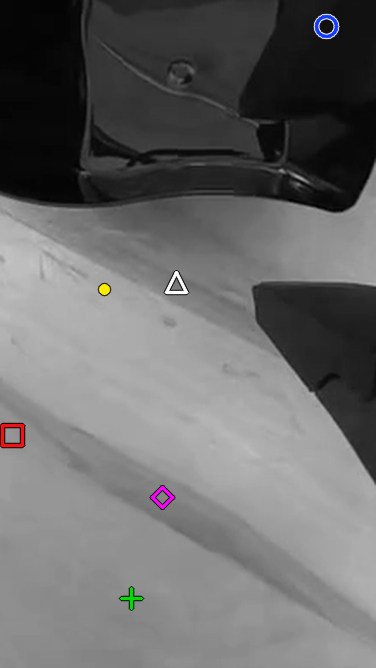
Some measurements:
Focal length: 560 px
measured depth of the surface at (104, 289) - 14 centimetres
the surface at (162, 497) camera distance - 14 centimetres
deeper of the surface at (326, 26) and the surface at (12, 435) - The surface at (12, 435)
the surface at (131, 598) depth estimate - 14 centimetres
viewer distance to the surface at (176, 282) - 14 centimetres
